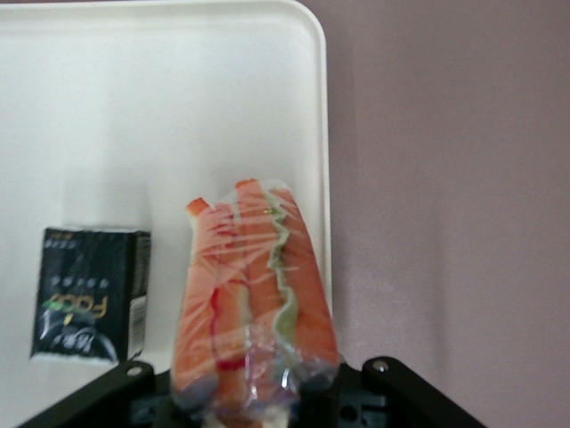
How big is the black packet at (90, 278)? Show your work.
Actual size ≈ 6.7 cm
Edges: (86, 358), (94, 230)
Apparent size = sqrt((94 - 86)^2 + (358 - 230)^2) = 128 px
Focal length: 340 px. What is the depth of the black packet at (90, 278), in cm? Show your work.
Depth = focal length * actual size / apparent size = 340 * 6.7 / 128 = 17.8 cm
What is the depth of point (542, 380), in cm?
20.7
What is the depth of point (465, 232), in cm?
21.4
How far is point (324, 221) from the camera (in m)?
0.214
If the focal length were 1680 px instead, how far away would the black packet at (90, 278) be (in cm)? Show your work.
Depth = focal length * actual size / apparent size = 1680 * 6.7 / 128 = 87.9 cm
